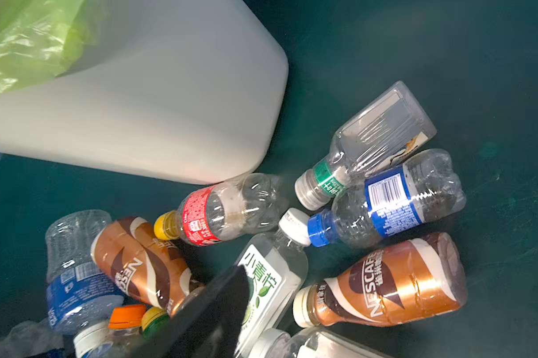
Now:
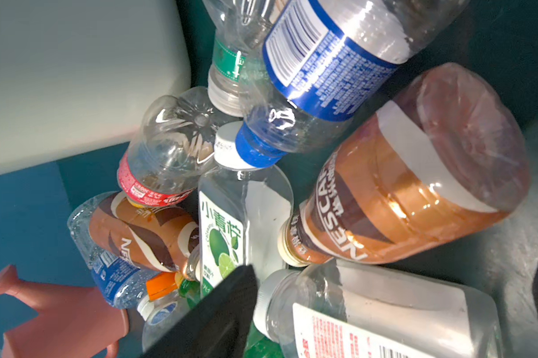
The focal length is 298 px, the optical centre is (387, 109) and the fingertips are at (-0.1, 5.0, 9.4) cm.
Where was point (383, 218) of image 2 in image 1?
[405, 292]
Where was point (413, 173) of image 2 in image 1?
[430, 273]
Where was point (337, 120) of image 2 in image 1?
[383, 236]
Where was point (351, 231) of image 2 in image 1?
[382, 296]
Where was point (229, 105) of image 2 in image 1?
[307, 200]
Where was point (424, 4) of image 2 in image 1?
[446, 206]
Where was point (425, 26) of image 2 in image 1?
[442, 214]
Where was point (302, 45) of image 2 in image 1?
[390, 196]
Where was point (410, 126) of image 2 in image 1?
[432, 251]
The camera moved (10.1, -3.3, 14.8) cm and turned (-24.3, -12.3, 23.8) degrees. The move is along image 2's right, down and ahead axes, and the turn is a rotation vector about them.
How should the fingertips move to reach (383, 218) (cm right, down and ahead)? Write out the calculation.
Match in image 1: (405, 292)
Lens distortion: small
Without the rotation = (405, 292) rotated by (24.3, 12.3, -23.8) degrees = (506, 122)
Disparity in x = 506 − 383 = 123 px
Pixels from centre = 506 − 387 = 119 px
Depth = (focal length × move right − pixels from centre × move ahead) ÷ disparity = (298 × 10.1 − 119 × 14.8) ÷ 123 = (3009.8 − 1761.2) ÷ 123 = 1248.6 ÷ 123 = 10.2 cm
Right of the camera ≈ -0.1 cm
Down from the camera ≈ 3.5 cm
Offset = (right, down, depth) − fingertips = (-0.1, 3.5, 10.2) − (-0.1, 5.0, 9.4) = (0.0, -1.5, 0.8) cm
Between the fingers? maybe
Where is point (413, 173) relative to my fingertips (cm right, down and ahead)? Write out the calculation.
Match in image 1: (430, 273)
Lens distortion: small
Without the rotation = (430, 273) rotated by (24.3, 12.3, -23.8) degrees = (525, 100)
Disparity in x = 525 − 413 = 112 px
Pixels from centre = 525 − 387 = 138 px
Depth = (focal length × move right − pixels from centre × move ahead) ÷ disparity = (298 × 10.1 − 138 × 14.8) ÷ 112 = (3009.8 − 2042.4) ÷ 112 = 967.4 ÷ 112 = 8.6 cm
Right of the camera = (x − centre x) × depth ÷ focal length = (413 − 387) × 8.6 ÷ 298 = 0.8 cm
Down from the camera = (y − centre y) × depth ÷ focal length = (173 − 109) × 8.6 ÷ 298 = 1.8 cm
Offset = (right, down, depth) − fingertips = (0.8, 1.8, 8.6) − (-0.1, 5.0, 9.4) = (0.9, -3.2, -0.8) cm
Between the fingers? no
